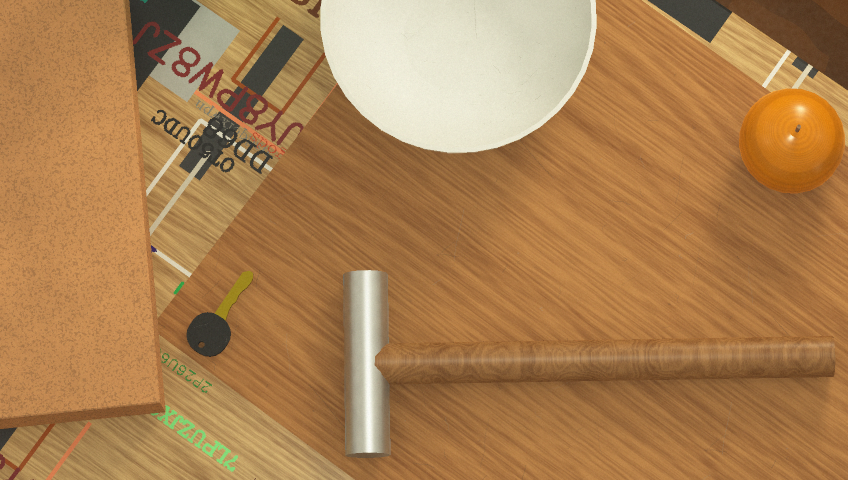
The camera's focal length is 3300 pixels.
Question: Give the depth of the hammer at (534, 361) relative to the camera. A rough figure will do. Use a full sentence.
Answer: Looking through the camera, the hammer at (534, 361) is about 197 centimeters away.

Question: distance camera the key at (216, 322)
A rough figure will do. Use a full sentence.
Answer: The camera is separated from the key at (216, 322) by 200 centimeters.

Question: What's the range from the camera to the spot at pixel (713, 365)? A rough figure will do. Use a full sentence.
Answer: The range from the camera to the spot at pixel (713, 365) is 197 centimeters.

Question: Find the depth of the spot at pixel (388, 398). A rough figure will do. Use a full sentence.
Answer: The photo places the spot at pixel (388, 398) at a depth of 198 centimeters.

